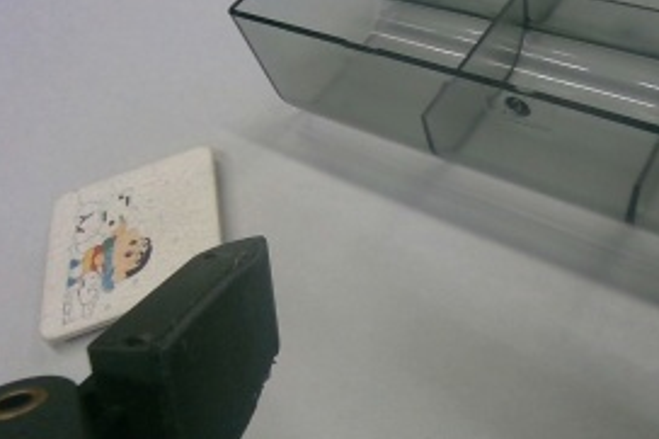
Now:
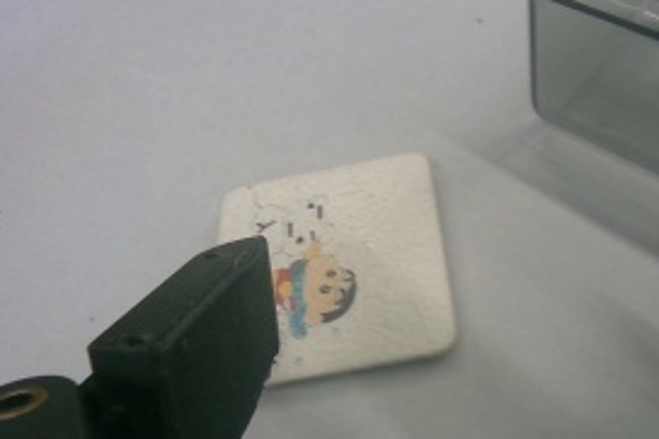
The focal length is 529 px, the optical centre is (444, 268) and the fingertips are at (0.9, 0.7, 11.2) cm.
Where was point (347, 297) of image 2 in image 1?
[144, 256]
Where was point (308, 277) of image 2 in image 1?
[116, 248]
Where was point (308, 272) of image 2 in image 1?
[117, 244]
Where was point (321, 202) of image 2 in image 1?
[128, 193]
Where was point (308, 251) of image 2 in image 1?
[117, 229]
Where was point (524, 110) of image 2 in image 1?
[280, 102]
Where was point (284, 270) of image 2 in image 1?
[99, 246]
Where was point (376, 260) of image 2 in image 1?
[167, 227]
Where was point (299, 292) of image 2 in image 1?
[109, 259]
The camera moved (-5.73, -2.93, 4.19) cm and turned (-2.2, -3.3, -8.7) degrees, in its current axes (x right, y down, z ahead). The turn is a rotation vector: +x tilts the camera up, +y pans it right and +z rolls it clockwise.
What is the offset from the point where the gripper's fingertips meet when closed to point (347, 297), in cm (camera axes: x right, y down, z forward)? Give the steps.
Match in image 1: (144, 256)
Lens distortion: small
With the camera's turn undone = (144, 256) rotated by (2.2, 3.3, 8.7) degrees = (189, 195)
Parallax in x = 189 - 347 = -158 px
Pixels from centre = 189 - 444 = -255 px
Depth = (focal length * move right - pixels from centre * move ahead) / parallax = (529 * (-5.73) - (-255) * 4.19) / (-158) = (-3031.17 - (-1068.45)) / (-158) = -1962.72 / (-158) = 12.4 cm
Right of the camera = (x - centre x) * depth / focal length = (347 - 444) * 12.4 / 529 = -2.3 cm
Down from the camera = (y - centre y) * depth / focal length = (297 - 268) * 12.4 / 529 = 0.7 cm
Offset = (right, down, depth) - fingertips = (-2.3, 0.7, 12.4) - (0.9, 0.7, 11.2) = (-3.2, 0.0, 1.2) cm
If I closed now, would that point be between the fingertips? maybe
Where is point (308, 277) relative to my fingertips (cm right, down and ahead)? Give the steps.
Match in image 1: (116, 248)
Lens distortion: small
With the camera's turn undone = (116, 248) rotated by (2.2, 3.3, 8.7) degrees = (164, 183)
Parallax in x = 164 - 308 = -144 px
Pixels from centre = 164 - 444 = -280 px
Depth = (focal length * move right - pixels from centre * move ahead) / parallax = (529 * (-5.73) - (-280) * 4.19) / (-144) = (-3031.17 - (-1173.2)) / (-144) = -1857.97 / (-144) = 12.9 cm
Right of the camera = (x - centre x) * depth / focal length = (308 - 444) * 12.9 / 529 = -3.3 cm
Down from the camera = (y - centre y) * depth / focal length = (277 - 268) * 12.9 / 529 = 0.2 cm
Offset = (right, down, depth) - fingertips = (-3.3, 0.2, 12.9) - (0.9, 0.7, 11.2) = (-4.2, -0.5, 1.7) cm
If I closed now, would that point be between the fingertips? no
